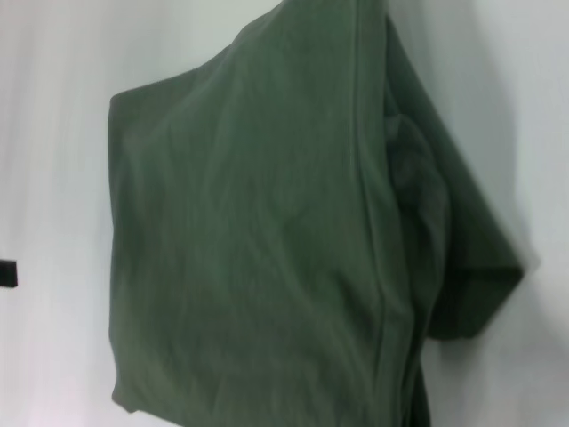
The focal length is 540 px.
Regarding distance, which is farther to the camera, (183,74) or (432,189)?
(183,74)

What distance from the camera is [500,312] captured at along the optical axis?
225 mm

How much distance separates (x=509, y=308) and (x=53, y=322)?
48.2cm

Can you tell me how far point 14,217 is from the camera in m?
0.694

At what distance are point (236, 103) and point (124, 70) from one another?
246 millimetres

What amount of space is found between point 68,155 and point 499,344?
19.47 inches

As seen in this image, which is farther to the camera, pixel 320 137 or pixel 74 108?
pixel 74 108

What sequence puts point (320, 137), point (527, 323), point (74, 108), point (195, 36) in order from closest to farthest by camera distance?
point (527, 323), point (320, 137), point (195, 36), point (74, 108)

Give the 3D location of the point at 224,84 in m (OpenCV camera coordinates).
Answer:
(-0.038, -0.075, 0.309)

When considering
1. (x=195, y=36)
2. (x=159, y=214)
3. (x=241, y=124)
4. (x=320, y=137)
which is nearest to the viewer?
(x=320, y=137)

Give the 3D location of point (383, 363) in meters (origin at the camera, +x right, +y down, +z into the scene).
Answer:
(0.038, 0.060, 0.219)

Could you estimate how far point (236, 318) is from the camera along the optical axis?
0.279 meters

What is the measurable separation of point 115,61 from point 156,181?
0.703 ft

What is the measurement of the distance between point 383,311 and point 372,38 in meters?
0.122

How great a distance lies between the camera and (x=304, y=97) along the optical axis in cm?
26.3

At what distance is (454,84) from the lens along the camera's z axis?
251mm

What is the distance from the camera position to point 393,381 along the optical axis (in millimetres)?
218

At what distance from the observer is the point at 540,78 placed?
0.223 metres

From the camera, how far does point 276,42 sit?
0.911 feet

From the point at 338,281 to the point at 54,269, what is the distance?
43.7cm

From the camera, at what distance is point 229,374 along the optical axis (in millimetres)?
278

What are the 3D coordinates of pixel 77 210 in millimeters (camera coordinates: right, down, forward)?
(-214, -6, 546)

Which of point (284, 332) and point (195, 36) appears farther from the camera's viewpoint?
point (195, 36)
